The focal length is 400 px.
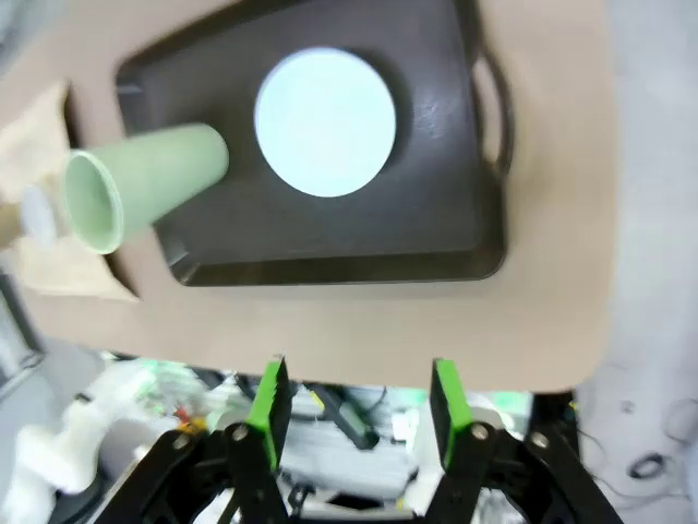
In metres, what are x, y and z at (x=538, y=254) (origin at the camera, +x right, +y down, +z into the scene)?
(0.183, -0.017, 0.334)

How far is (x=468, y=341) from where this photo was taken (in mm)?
406

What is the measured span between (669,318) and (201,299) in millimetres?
1534

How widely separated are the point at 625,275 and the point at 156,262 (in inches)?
54.35

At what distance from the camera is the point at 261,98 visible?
329 millimetres

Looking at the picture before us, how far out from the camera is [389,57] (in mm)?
304

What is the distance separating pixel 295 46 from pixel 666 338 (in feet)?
5.263

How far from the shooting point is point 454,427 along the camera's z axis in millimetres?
104

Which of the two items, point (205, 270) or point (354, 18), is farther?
point (205, 270)

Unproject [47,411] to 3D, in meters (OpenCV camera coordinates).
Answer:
(-2.781, 1.314, 2.907)

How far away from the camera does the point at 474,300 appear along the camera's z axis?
38.2cm

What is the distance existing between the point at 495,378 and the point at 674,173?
1.088 meters

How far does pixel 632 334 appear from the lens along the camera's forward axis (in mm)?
1202

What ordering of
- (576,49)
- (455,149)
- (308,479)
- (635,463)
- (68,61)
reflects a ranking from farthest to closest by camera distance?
(635,463)
(308,479)
(68,61)
(455,149)
(576,49)

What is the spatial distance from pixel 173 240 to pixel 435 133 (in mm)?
375

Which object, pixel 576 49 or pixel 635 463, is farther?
pixel 635 463

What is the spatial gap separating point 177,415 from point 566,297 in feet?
2.999

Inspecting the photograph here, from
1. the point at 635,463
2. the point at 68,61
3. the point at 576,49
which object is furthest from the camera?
the point at 635,463

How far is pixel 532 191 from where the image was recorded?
1.019 ft

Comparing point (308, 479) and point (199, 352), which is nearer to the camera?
point (199, 352)

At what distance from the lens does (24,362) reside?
2.755 m

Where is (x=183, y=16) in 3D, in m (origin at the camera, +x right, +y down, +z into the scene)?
(-0.172, -0.284, 0.353)

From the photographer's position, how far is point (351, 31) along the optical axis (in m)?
0.303
